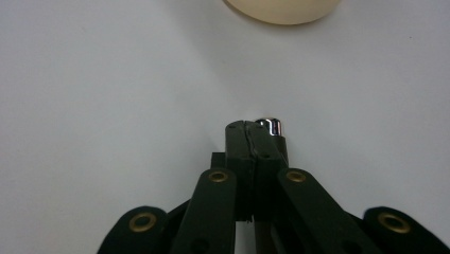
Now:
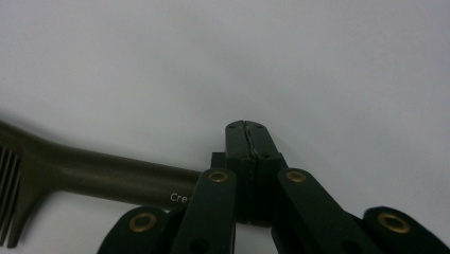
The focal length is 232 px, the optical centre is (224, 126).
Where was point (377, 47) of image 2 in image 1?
out of view
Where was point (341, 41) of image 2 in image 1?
out of view
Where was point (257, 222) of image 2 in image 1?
on the gripper
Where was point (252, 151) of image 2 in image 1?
on the gripper
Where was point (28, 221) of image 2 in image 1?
out of view
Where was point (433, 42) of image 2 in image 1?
out of view
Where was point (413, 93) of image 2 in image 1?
out of view
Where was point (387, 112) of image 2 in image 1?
out of view
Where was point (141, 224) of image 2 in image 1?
on the gripper
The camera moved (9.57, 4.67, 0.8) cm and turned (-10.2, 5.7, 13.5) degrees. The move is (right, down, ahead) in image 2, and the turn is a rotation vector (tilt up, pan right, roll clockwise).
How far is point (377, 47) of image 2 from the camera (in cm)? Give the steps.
Same point in image 1: out of view, so can't triangulate
Estimated depth ~ 14.5 cm
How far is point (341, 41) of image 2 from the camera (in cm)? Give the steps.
Same point in image 1: out of view, so can't triangulate
Estimated depth ~ 14.2 cm
